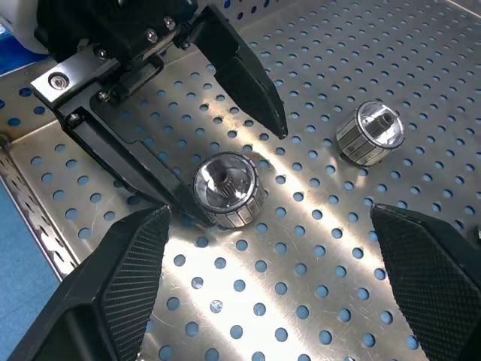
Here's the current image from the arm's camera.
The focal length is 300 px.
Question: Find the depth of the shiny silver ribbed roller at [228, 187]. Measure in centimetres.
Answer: 16.0

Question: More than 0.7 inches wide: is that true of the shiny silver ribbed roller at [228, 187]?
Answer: Yes

